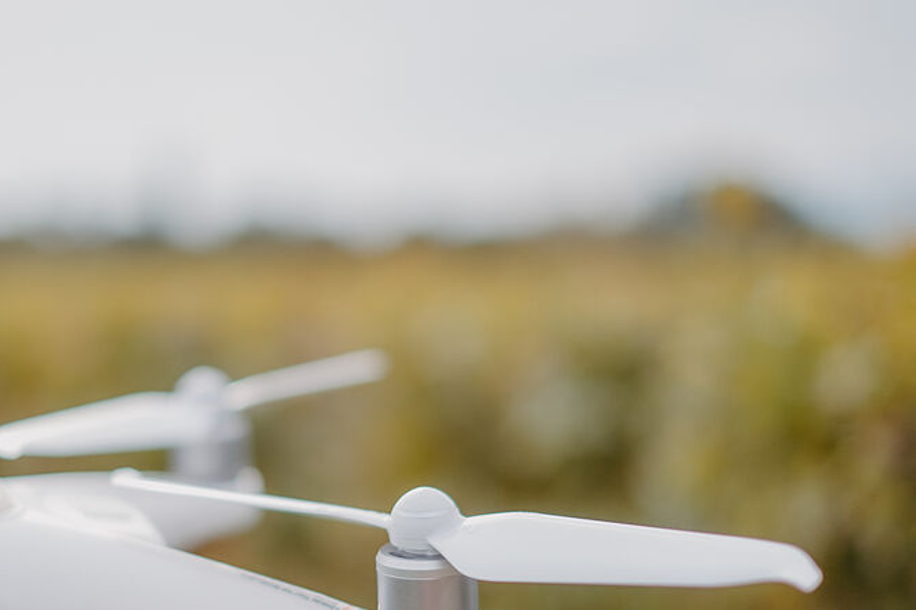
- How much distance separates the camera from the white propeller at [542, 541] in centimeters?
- approximately 53.4 centimetres
